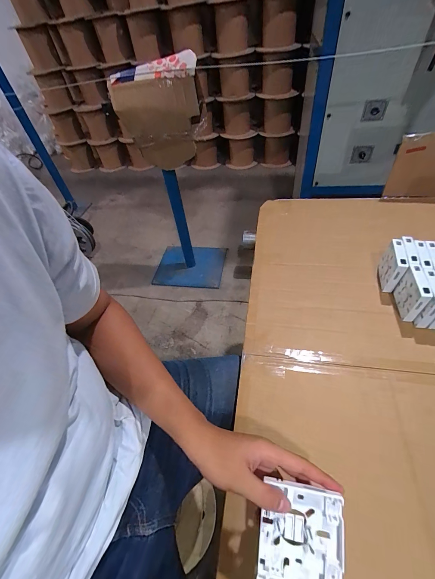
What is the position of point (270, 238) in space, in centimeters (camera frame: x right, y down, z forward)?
(15.9, -15.4, 78.8)

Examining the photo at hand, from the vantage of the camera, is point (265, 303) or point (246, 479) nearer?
point (246, 479)

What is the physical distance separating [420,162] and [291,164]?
6.594ft

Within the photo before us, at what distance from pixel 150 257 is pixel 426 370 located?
5.477 ft

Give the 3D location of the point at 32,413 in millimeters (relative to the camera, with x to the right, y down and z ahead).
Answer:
(-156, 104, 222)

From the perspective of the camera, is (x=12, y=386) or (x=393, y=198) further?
(x=393, y=198)

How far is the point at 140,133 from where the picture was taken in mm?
1083

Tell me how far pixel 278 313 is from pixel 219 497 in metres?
0.756

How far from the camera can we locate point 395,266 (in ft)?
1.831

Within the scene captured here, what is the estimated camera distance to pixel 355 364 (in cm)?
50.0

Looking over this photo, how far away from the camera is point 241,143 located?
8.205 ft

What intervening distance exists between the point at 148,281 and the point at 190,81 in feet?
3.610

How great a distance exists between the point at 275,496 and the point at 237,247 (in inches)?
66.08

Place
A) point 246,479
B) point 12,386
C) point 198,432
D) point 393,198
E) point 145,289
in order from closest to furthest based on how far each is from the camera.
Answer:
point 12,386
point 246,479
point 198,432
point 393,198
point 145,289

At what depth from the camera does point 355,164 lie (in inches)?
50.85

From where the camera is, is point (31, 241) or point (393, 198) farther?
point (393, 198)

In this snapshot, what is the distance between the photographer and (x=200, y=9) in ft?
5.777

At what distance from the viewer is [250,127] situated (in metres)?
2.432

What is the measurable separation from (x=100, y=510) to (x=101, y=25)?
9.243 ft

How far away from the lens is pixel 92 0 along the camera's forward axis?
1.847 meters

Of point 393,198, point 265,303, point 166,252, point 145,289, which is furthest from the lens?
point 166,252

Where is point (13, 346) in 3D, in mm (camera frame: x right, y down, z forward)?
(-164, 46, 211)

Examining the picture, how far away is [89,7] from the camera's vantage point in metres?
1.894
